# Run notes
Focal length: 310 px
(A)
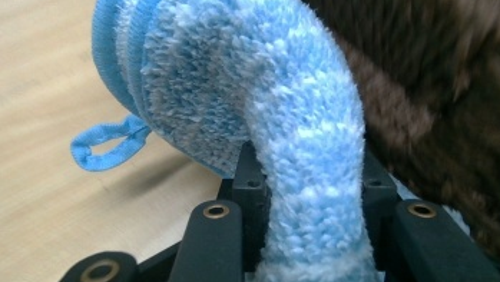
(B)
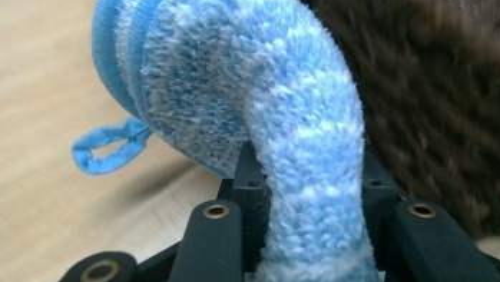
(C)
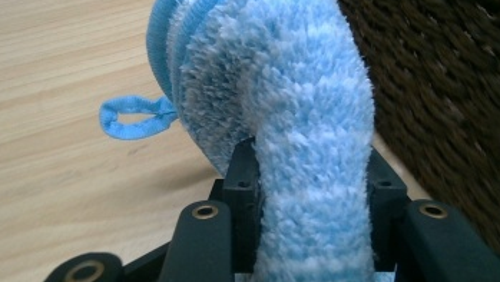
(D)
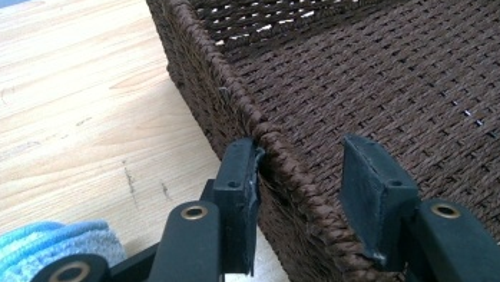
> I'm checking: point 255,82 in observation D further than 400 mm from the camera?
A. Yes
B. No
B
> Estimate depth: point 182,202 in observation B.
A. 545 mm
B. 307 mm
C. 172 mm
C
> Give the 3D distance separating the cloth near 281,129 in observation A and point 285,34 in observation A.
22 mm
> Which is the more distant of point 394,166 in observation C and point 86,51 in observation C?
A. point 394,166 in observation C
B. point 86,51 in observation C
B
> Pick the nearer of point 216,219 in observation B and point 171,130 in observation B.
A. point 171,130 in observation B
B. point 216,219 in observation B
B
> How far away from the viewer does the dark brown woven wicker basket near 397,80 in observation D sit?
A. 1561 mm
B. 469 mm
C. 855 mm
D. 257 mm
D
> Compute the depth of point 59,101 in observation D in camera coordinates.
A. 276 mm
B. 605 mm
A
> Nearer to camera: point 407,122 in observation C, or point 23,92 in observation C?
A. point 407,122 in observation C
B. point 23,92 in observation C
A
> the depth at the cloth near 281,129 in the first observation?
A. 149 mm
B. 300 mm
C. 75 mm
C
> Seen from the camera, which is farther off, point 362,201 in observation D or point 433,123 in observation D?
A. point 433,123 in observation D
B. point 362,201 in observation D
A
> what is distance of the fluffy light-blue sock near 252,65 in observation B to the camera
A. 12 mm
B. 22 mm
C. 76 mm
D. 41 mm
C
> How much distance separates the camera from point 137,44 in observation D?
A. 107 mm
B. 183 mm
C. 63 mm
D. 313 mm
D
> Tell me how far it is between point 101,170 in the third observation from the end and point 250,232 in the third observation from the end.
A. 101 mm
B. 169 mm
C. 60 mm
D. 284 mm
A
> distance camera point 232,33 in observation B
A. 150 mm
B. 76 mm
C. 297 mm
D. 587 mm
B
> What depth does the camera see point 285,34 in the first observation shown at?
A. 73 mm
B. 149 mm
A
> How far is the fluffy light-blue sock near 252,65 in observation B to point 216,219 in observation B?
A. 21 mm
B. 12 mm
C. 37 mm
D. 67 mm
C
